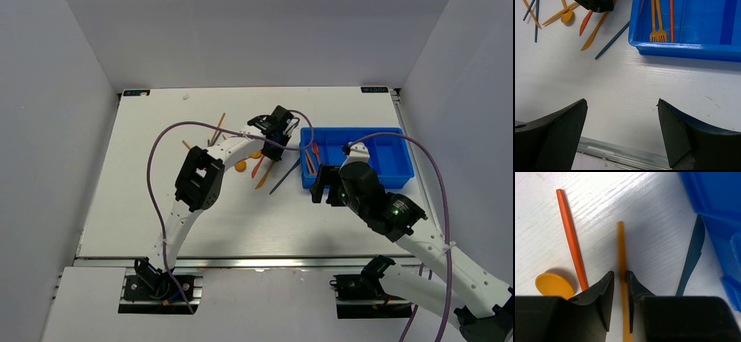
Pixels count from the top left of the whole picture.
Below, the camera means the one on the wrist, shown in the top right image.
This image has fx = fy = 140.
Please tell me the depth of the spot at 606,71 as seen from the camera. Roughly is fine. It's about 35 cm away.
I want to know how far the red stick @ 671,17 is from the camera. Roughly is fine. Approximately 30 cm.
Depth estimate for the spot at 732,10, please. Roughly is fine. About 25 cm from the camera.
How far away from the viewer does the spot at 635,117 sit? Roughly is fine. 33 cm, roughly.
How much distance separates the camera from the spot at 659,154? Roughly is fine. Roughly 31 cm.
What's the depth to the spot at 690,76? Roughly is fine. The spot at 690,76 sits about 30 cm away.
